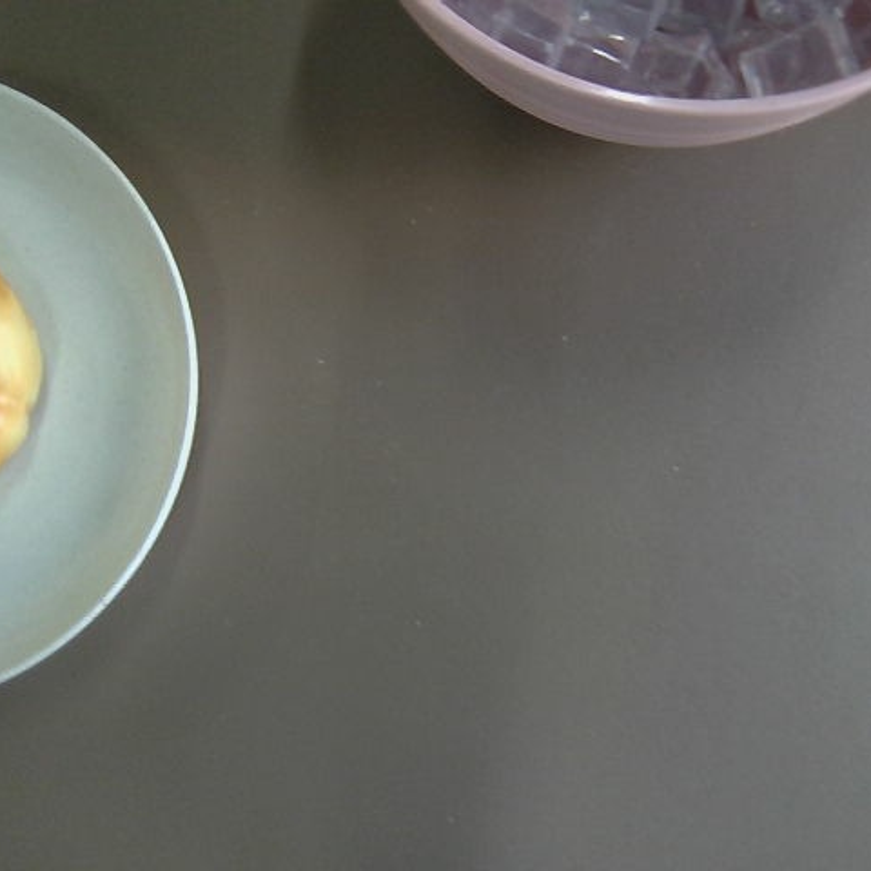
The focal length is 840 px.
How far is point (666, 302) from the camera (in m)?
0.292
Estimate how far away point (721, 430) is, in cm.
29.0
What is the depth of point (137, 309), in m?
0.291
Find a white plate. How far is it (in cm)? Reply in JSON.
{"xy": [26, 567], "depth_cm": 28.7}
